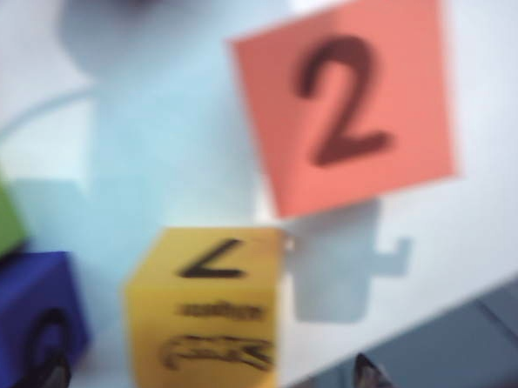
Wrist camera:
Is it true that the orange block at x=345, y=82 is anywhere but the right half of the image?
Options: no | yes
no
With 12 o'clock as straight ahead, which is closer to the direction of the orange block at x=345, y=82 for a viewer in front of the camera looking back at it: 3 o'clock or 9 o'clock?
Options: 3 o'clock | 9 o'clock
9 o'clock
